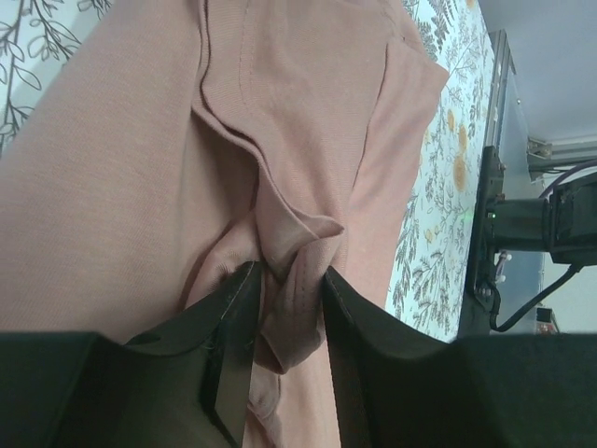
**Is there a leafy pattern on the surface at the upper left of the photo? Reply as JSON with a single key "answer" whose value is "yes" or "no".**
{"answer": "yes"}

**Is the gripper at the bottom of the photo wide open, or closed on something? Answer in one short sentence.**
The gripper is closed on something.

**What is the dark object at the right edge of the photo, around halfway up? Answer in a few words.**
A black device with a cable

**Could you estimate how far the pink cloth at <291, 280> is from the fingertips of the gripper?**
0.5 inches away.

